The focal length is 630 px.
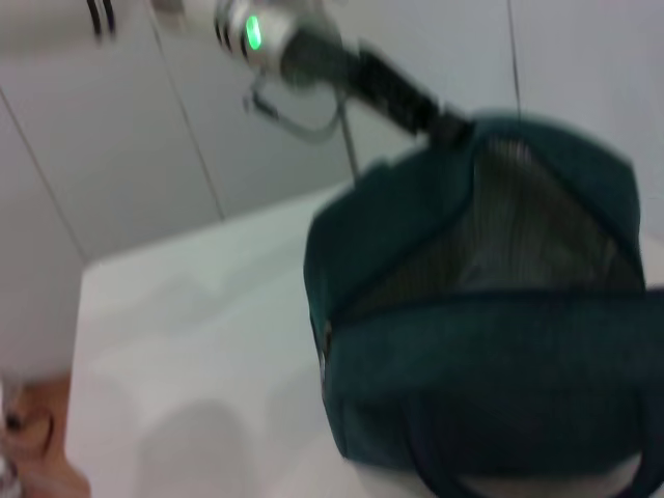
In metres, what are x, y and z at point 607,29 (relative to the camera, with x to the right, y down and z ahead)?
(0.247, -0.204, 0.584)

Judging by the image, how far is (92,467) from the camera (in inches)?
19.76

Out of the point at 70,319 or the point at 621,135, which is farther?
the point at 70,319

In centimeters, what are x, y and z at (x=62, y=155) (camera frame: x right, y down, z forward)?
(-63.9, -22.2, 146.7)

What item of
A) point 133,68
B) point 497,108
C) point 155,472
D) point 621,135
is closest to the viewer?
point 155,472

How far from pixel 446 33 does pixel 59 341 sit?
133.1 cm

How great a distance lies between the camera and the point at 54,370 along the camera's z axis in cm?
174.0

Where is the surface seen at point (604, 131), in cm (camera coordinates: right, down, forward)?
(27.0, -12.2, 64.4)

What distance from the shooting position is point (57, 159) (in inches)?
57.78

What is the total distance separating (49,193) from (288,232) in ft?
3.095

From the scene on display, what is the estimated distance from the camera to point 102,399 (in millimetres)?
576

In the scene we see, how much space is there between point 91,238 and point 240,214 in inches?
14.57

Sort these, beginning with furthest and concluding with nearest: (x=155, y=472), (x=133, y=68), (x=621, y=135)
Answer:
(x=133, y=68) → (x=621, y=135) → (x=155, y=472)

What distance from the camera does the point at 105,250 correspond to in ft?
5.271

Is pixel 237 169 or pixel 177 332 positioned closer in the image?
pixel 177 332

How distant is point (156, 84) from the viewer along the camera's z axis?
56.89 inches

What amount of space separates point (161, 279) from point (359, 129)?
2.889 ft

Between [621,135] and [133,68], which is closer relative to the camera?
[621,135]

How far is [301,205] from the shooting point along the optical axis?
0.861 meters

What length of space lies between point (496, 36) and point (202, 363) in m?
0.515

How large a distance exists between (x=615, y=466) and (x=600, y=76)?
383 mm

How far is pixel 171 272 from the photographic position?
0.758m

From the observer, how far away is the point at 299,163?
5.353 feet
